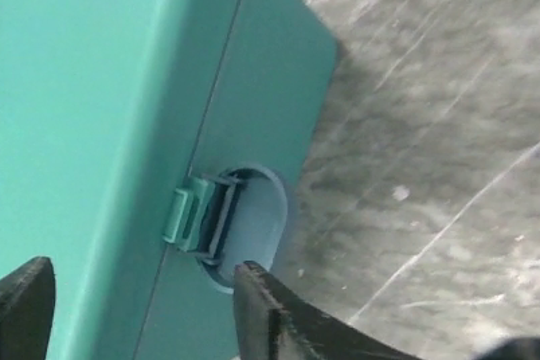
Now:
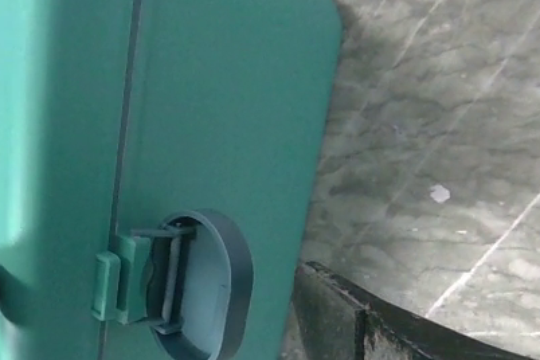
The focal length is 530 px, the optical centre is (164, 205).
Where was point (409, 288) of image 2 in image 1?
[370, 267]
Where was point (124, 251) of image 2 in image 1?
[196, 190]
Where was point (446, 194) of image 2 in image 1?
[405, 193]
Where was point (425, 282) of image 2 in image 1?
[383, 263]
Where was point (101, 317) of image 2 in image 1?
[171, 241]
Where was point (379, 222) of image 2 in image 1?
[350, 213]
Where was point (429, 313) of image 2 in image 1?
[383, 287]
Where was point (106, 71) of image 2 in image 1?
[212, 44]
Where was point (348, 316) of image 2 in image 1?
on the gripper
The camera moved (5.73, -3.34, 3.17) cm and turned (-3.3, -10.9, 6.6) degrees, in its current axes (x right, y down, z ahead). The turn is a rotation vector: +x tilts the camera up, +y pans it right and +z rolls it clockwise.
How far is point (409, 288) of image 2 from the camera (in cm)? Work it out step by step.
Match in image 1: (370, 267)
Lens distortion: small
Corrected for the turn = (370, 267) rotated by (3.3, 10.9, -6.6) degrees = (500, 208)
Parallax in x = 500 − 409 = 91 px
Pixels from centre = 500 − 164 = 336 px
Depth = (focal length × move right − pixels from centre × move ahead) / parallax = (530 × 5.73 − 336 × 3.17) / 91 = (3036.9 − 1065.12) / 91 = 1971.78 / 91 = 21.7 cm
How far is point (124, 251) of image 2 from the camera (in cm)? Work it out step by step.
Match in image 1: (196, 190)
Lens distortion: small
Corrected for the turn = (196, 190) rotated by (3.3, 10.9, -6.6) degrees = (296, 149)
Parallax in x = 296 − 124 = 172 px
Pixels from centre = 296 − 164 = 132 px
Depth = (focal length × move right − pixels from centre × move ahead) / parallax = (530 × 5.73 − 132 × 3.17) / 172 = (3036.9 − 418.44) / 172 = 2618.46 / 172 = 15.2 cm
